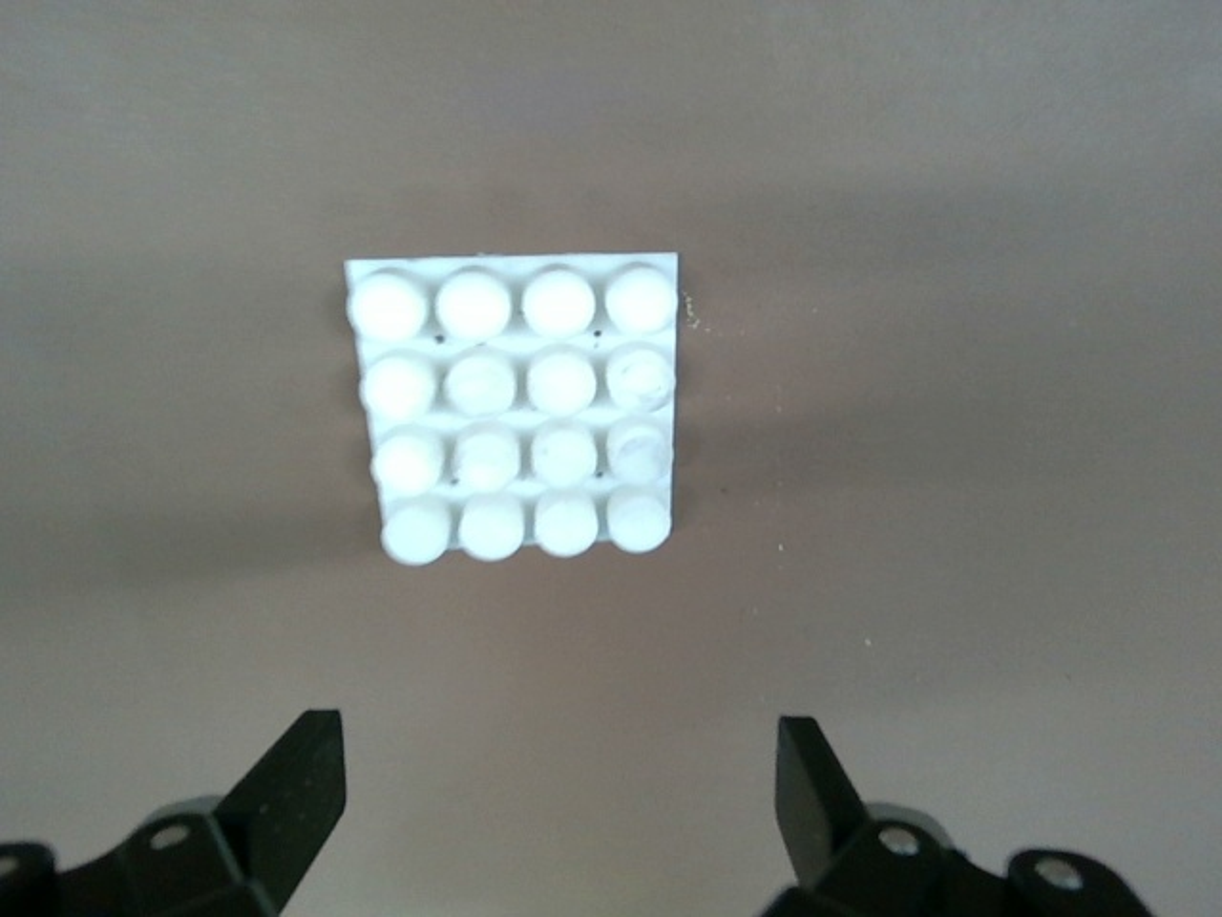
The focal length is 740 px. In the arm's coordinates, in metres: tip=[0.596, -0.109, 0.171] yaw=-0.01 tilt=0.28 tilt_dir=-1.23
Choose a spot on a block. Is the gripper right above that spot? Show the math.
Block: pixel (520, 377)
Where the gripper would land: (547, 459)
Error right in the picture ≈ -0.010 m
Error up in the picture ≈ 0.035 m
Picture right, in the arm's axes = (cos(yaw), sin(yaw)) = (cos(-0.01), sin(-0.01)) = (1.000, -0.010)
Picture up, in the arm's axes = (-sin(yaw), cos(yaw)) = (0.010, 1.000)
Move = error right × picture right + error up × picture up = -0.010 × (1.000, -0.010) + 0.035 × (0.010, 1.000) = (-0.010, 0.035) m
New position = tip + move = (0.596, -0.109) + (-0.010, 0.035) = (0.586, -0.074) m
Distance to move = √((-0.010)² + 0.035²) = 0.036 m
Lined up (within 0.02 m)? 0.036 ≥ 0.02, so no
